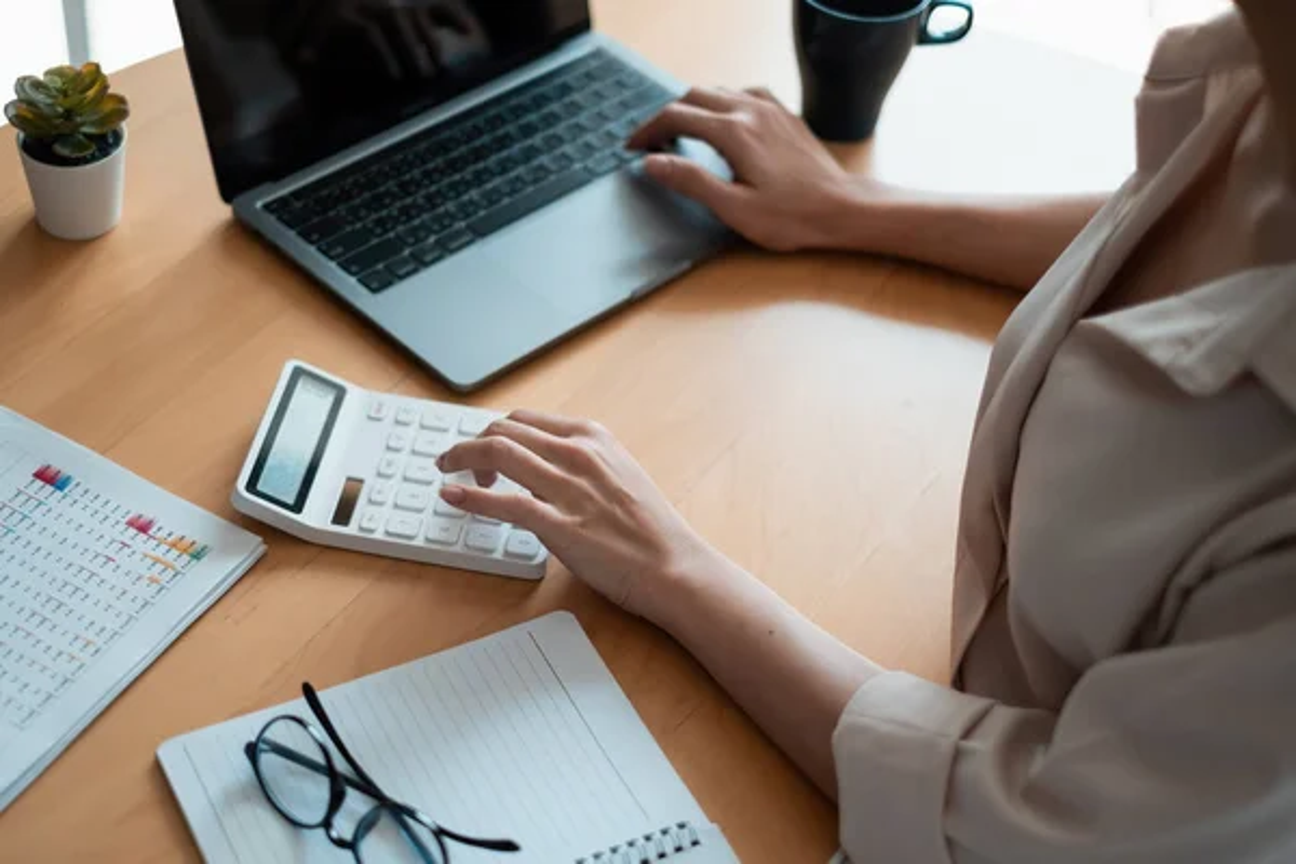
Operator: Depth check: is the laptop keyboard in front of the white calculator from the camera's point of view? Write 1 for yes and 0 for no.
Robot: 0
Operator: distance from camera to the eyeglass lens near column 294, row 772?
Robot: 1.00 meters
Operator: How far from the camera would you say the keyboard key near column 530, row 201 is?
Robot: 1.29 meters
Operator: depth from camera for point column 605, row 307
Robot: 1.24 meters
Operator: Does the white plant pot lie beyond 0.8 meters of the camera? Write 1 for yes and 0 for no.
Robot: 1
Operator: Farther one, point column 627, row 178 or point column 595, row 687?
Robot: point column 627, row 178
